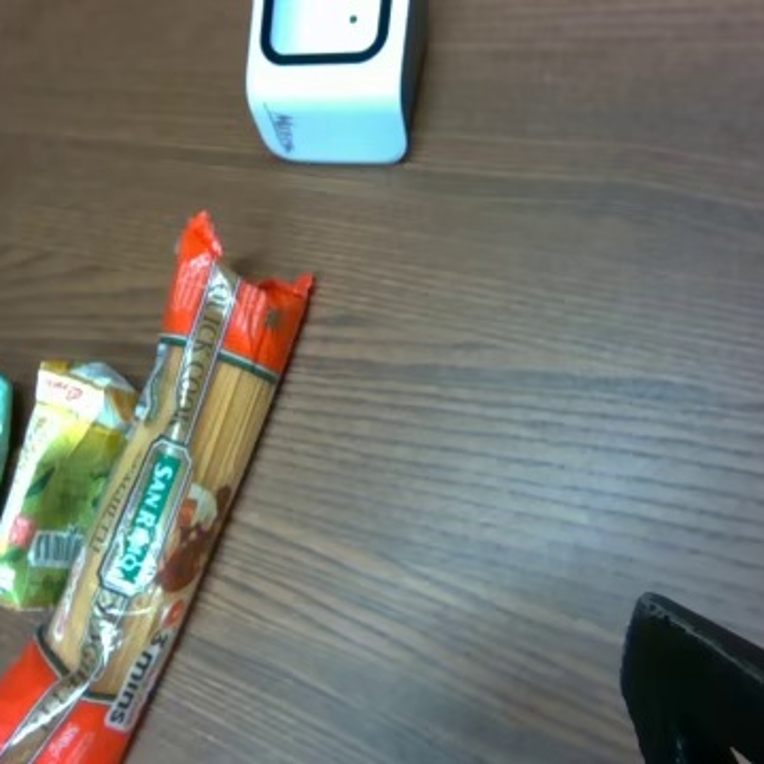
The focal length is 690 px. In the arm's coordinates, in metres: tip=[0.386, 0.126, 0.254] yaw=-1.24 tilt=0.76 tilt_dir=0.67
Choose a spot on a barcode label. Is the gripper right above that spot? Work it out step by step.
Barcode label: pixel (54, 550)
Where the gripper would land: (451, 594)
Offset right in the picture: about -0.210 m
Offset up in the picture: about 0.019 m
Picture right, in the arm's axes = (cos(yaw), sin(yaw)) = (cos(-1.24), sin(-1.24)) = (0.325, -0.946)
Picture up, in the arm's axes = (-sin(yaw), cos(yaw)) = (0.946, 0.325)
Move = offset right * picture right + offset up * picture up = -0.210 * (0.325, -0.946) + 0.019 * (0.946, 0.325) = (-0.050, 0.205) m
Goal = tip + move = (0.386, 0.126) + (-0.050, 0.205) = (0.336, 0.331) m
Distance to move = sqrt((-0.050)^2 + 0.205^2) = 0.211 m
Lined up (within 0.02 m)? 0.211 >= 0.02, so no
